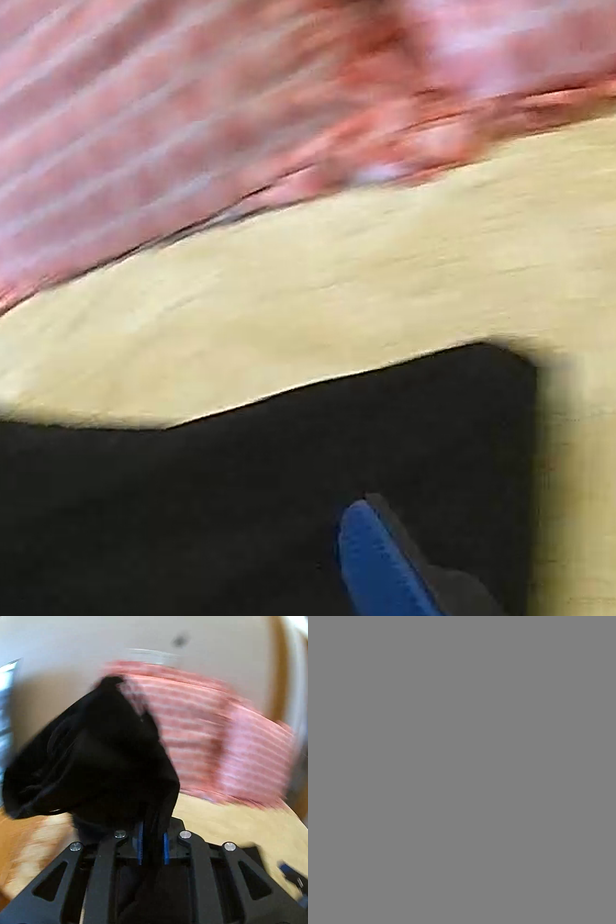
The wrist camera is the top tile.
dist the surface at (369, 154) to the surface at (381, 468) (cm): 26.4
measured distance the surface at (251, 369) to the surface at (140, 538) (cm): 11.1
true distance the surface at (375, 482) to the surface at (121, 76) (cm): 39.7
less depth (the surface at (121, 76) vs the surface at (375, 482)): surface at (375, 482)
